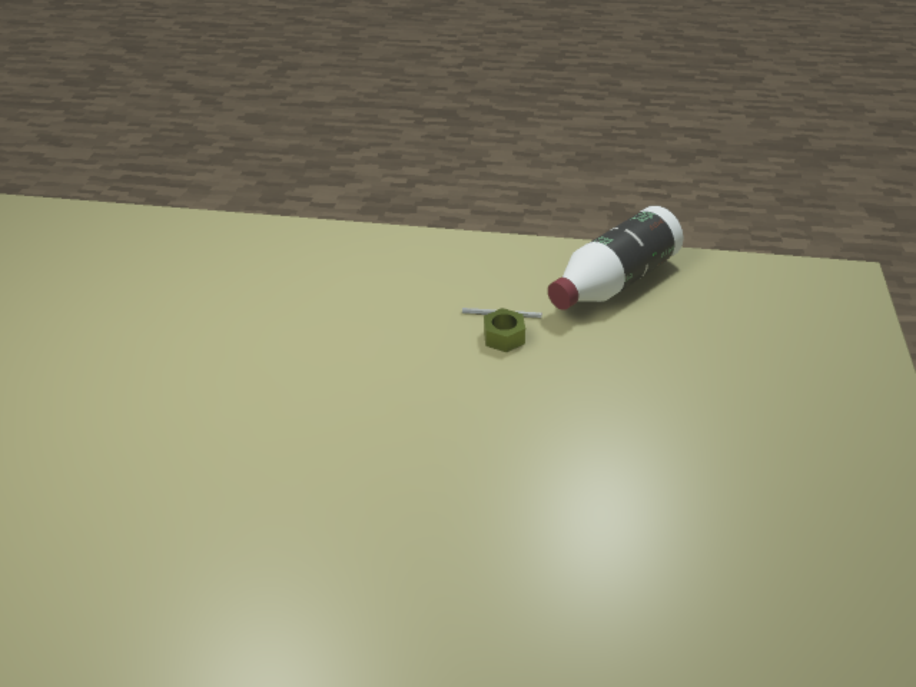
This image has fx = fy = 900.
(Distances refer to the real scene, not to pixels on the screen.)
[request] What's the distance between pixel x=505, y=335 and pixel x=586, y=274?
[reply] 10.5 centimeters
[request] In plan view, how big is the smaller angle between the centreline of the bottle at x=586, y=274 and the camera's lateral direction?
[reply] 43 degrees
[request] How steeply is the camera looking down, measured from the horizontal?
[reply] 41 degrees
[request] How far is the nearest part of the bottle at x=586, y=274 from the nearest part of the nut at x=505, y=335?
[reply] 3.6 centimeters
